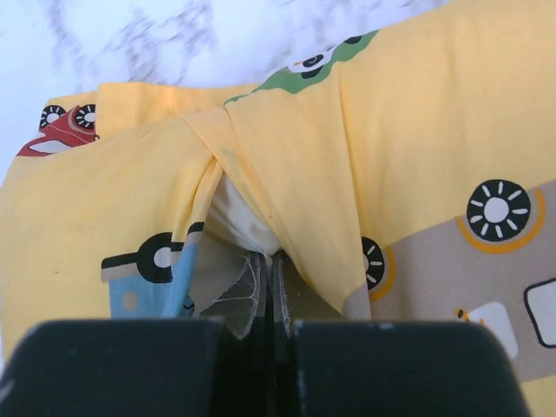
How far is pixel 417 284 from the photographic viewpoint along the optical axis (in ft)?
0.419

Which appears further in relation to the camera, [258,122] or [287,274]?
[258,122]

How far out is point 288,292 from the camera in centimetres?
9.4

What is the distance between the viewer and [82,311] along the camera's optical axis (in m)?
0.119

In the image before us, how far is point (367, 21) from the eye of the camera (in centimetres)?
21.5

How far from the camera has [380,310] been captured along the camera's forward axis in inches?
5.09

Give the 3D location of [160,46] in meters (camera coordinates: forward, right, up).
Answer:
(0.226, -0.078, 0.109)

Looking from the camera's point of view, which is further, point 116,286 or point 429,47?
point 429,47

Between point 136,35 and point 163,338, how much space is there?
25.0cm

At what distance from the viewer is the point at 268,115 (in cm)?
13.8

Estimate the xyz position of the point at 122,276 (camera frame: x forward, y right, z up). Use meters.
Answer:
(0.121, -0.055, -0.024)

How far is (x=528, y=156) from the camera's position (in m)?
0.128

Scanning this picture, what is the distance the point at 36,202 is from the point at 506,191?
0.595 feet

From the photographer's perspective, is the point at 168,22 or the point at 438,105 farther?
the point at 168,22

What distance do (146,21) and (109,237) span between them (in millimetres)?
176

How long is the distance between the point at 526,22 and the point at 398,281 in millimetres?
118

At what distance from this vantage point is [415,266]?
5.07 inches

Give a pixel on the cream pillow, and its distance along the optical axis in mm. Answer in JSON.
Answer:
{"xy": [239, 217], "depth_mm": 127}
